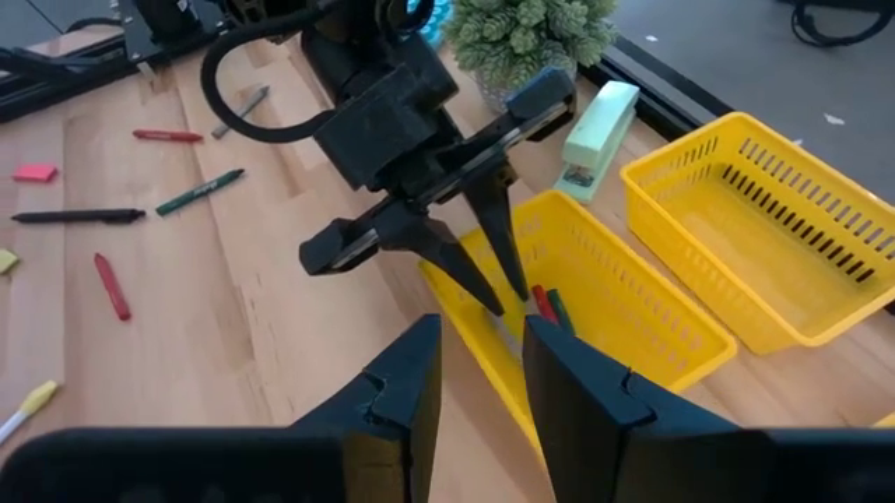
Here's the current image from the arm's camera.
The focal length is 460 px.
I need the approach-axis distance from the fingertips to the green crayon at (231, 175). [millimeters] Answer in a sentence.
In the gripper's forward direction, the gap from the tips to the green crayon at (231, 175) measures 340 millimeters.

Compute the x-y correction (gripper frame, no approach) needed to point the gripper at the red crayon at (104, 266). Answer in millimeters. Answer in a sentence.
To line the gripper up with the red crayon at (104, 266) in its own frame, it should move 310 millimeters to the left and 93 millimeters down.

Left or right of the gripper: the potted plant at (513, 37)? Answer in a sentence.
To grasp the potted plant at (513, 37), the jaws have to slide right.

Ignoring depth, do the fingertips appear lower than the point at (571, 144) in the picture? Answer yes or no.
Yes.

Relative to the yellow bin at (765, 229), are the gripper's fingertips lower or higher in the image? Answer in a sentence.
The gripper's fingertips are lower in the image.

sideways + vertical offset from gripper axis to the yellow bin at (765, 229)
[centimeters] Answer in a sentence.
The sideways and vertical offset from the gripper's axis to the yellow bin at (765, 229) is 22.5 centimeters to the right and 4.4 centimeters down.

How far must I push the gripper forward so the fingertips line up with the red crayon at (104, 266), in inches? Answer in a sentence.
Counting only the direction the gripper points, the red crayon at (104, 266) is ahead of the jaw tips by 10.7 inches.

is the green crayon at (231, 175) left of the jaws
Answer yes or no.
yes

